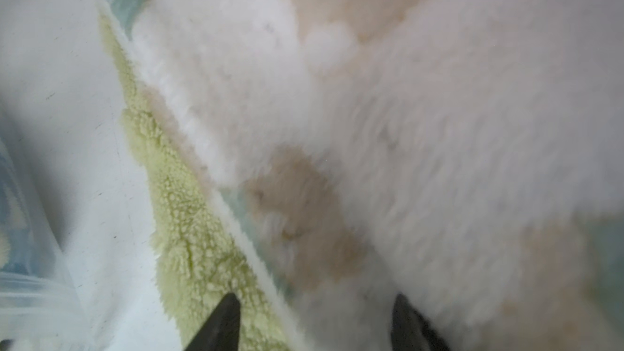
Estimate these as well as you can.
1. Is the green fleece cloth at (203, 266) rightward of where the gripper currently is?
No
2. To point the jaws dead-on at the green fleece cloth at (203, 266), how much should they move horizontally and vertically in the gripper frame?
It's 4.7 cm to the left and 2.0 cm down in the gripper's frame.
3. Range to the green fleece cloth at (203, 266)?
Maybe 13.4 cm.
